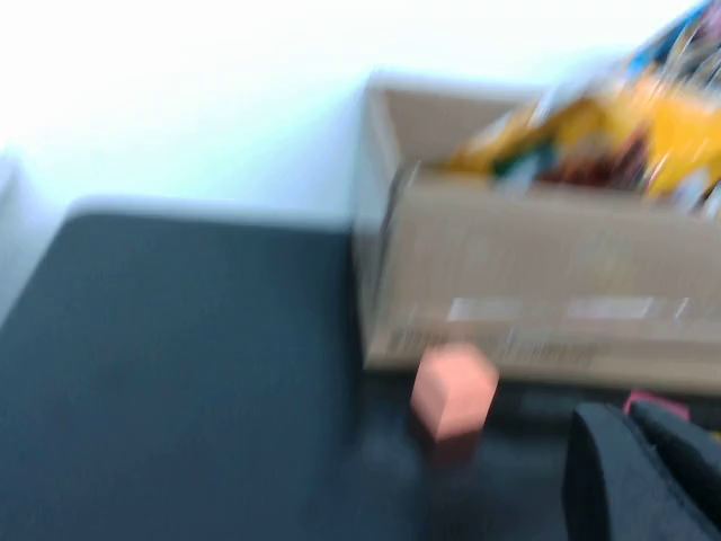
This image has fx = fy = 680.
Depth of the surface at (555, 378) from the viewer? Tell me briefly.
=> Relative to the camera, the surface at (555, 378) sits at a depth of 493 mm.
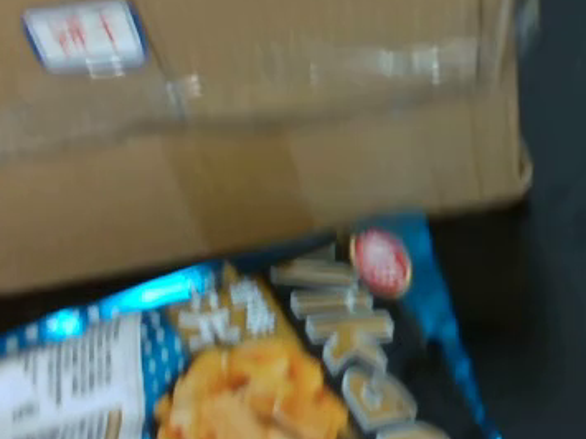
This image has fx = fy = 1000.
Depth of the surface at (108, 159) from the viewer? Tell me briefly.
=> Relative to the camera, the surface at (108, 159) sits at a depth of 424 mm.
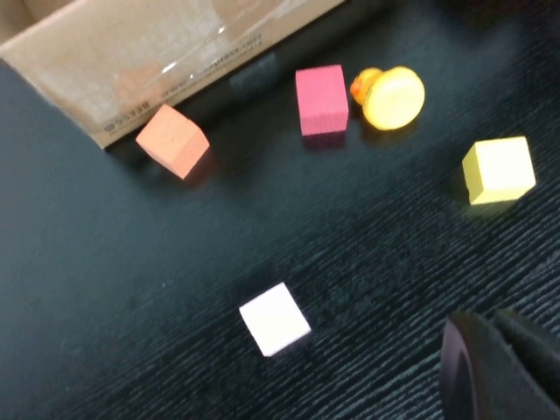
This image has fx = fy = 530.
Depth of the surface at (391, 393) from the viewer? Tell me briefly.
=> Relative to the camera, the surface at (391, 393) sits at a depth of 370 mm.
